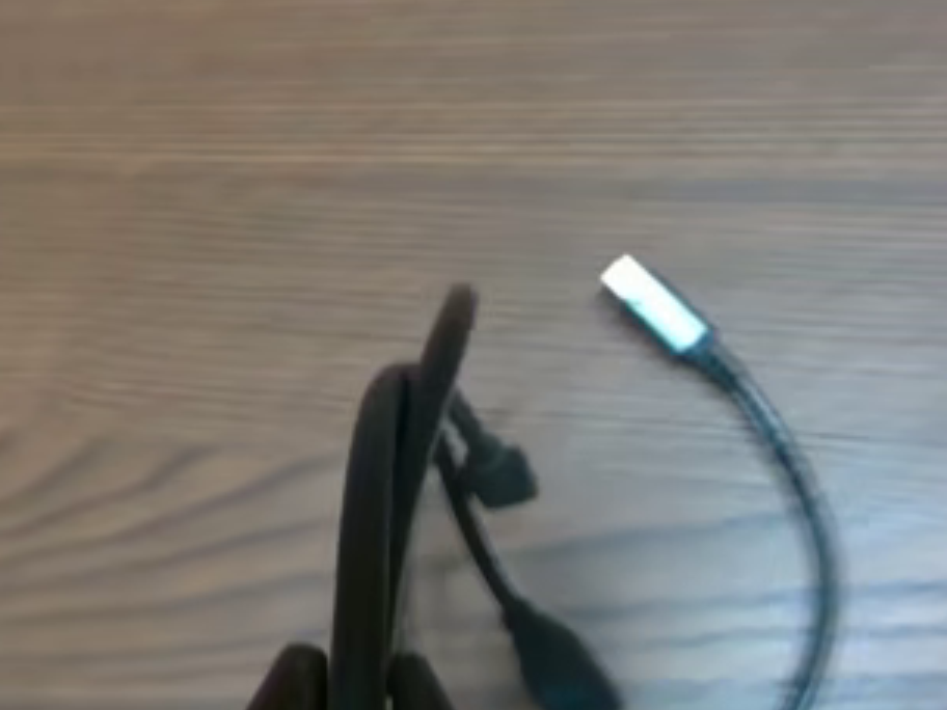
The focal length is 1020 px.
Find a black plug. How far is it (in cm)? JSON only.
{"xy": [568, 683], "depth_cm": 25.0}
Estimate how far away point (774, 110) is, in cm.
28.8
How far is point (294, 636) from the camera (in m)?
0.269
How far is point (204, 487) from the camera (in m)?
0.289
